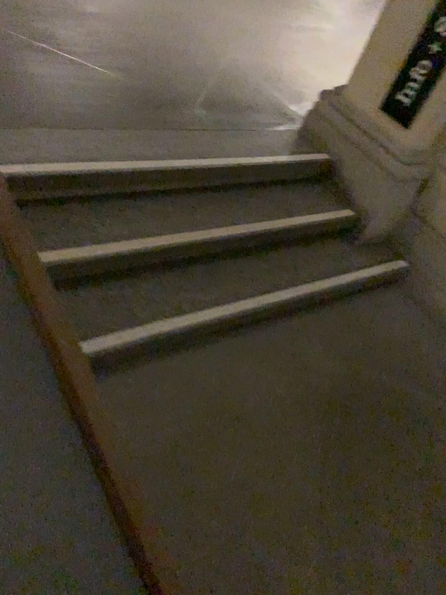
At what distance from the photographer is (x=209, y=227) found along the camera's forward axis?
2.16 metres

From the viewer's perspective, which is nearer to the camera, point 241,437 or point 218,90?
point 241,437

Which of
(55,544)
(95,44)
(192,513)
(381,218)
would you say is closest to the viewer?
(55,544)

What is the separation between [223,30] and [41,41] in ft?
5.71

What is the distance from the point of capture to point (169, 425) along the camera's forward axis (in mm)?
1719

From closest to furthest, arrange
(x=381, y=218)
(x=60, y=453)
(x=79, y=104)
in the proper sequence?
(x=60, y=453) → (x=79, y=104) → (x=381, y=218)

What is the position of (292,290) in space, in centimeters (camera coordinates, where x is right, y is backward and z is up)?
(32, -225, 0)

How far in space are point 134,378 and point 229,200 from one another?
1.03m

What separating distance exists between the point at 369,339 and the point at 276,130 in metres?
1.29

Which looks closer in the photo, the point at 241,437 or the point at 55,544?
the point at 55,544

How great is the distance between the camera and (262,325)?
2211 millimetres

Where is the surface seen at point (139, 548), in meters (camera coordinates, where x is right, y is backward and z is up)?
(-0.18, -1.10, -0.57)

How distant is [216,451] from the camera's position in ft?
5.59

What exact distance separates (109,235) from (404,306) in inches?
65.7

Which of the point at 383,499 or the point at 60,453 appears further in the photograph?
the point at 383,499

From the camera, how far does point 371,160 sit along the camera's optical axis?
2.60 metres

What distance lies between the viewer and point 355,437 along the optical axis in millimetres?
1940

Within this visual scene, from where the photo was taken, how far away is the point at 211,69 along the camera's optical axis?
3258mm

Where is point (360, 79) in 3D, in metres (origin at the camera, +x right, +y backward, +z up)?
(0.74, -2.66, 1.14)

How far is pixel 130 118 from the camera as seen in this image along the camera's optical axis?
2.39 metres

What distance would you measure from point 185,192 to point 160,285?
0.54m

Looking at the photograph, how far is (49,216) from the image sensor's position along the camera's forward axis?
1.88 metres

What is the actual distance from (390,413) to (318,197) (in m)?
1.21
